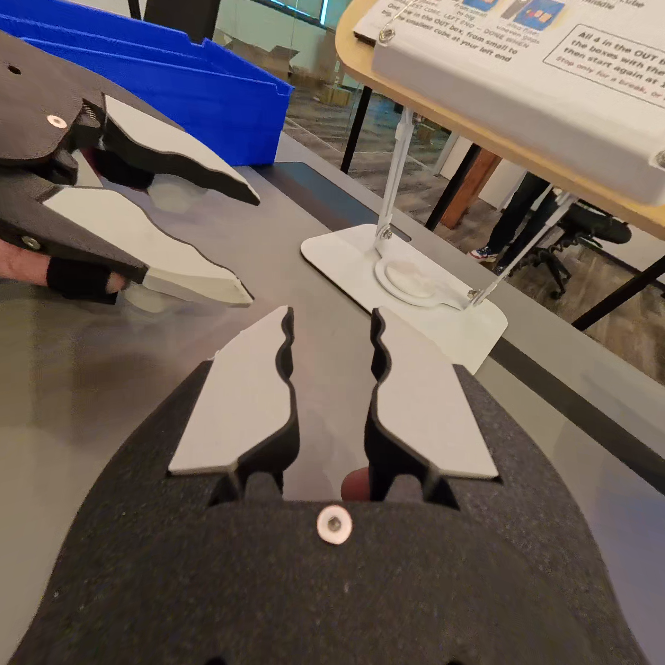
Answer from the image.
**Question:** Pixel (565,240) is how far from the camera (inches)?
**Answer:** About 79.8 in.

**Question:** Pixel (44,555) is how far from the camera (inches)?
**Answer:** About 4.5 in.

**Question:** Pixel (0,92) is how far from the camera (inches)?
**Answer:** About 4.3 in.

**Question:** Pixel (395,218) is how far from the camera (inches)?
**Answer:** About 17.9 in.

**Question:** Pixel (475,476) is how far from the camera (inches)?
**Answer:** About 2.4 in.

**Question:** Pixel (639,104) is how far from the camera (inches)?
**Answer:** About 6.3 in.

